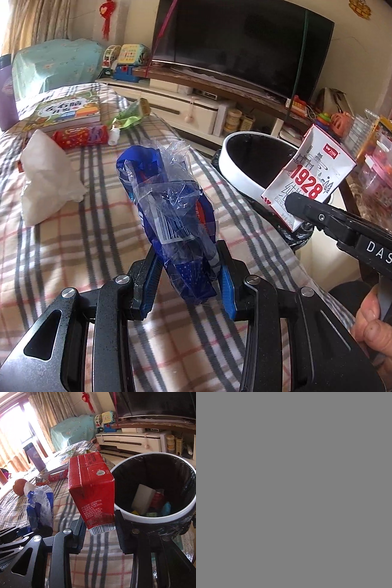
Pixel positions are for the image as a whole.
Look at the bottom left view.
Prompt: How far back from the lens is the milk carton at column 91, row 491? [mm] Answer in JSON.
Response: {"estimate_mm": 68}

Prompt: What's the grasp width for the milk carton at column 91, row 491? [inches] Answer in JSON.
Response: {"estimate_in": 1.2}

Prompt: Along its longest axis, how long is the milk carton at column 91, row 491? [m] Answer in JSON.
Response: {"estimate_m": 0.073}

